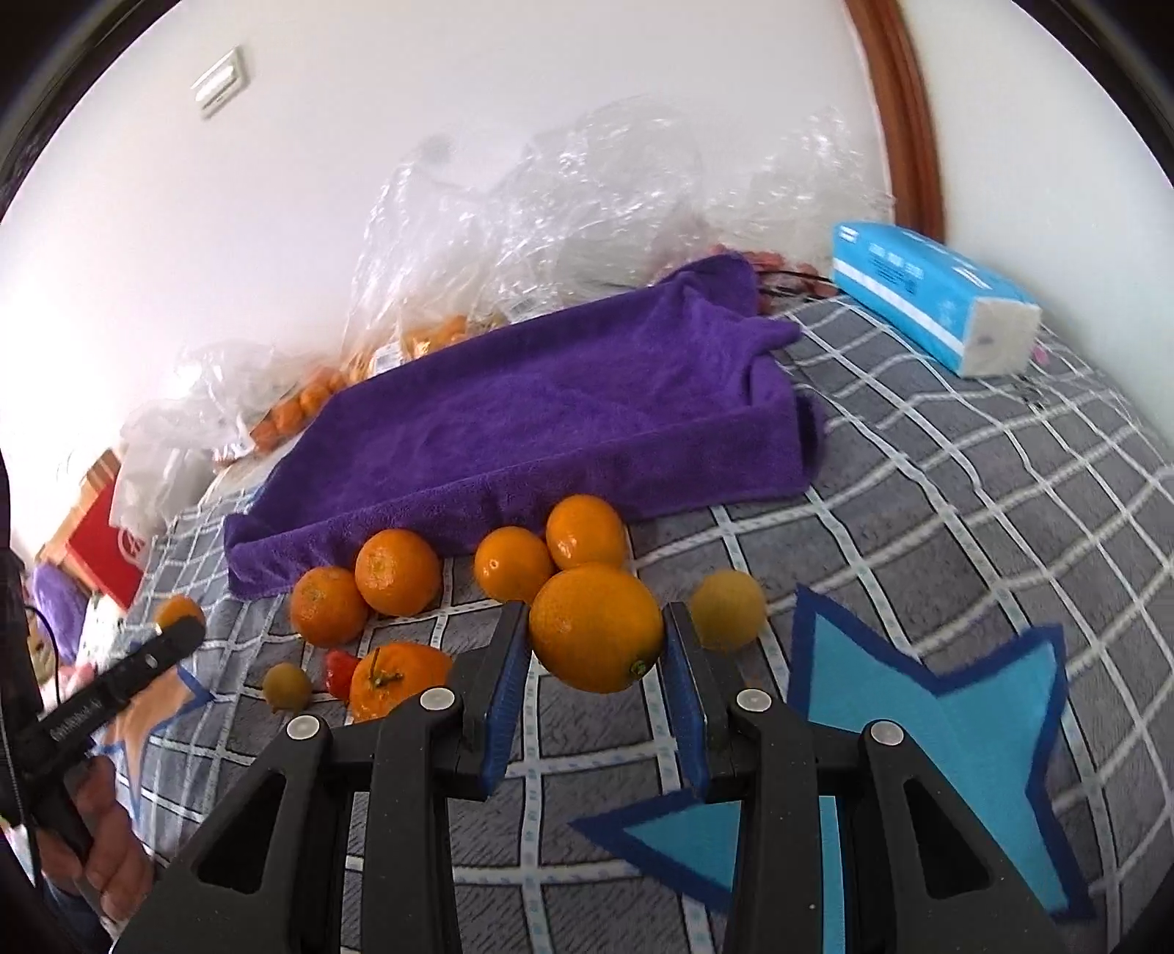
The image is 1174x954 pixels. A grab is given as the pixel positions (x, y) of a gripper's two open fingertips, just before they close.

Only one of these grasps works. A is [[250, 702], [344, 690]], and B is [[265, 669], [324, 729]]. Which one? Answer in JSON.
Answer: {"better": "B", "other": "blocked"}

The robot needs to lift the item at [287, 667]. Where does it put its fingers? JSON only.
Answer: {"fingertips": [[289, 652], [296, 741]]}

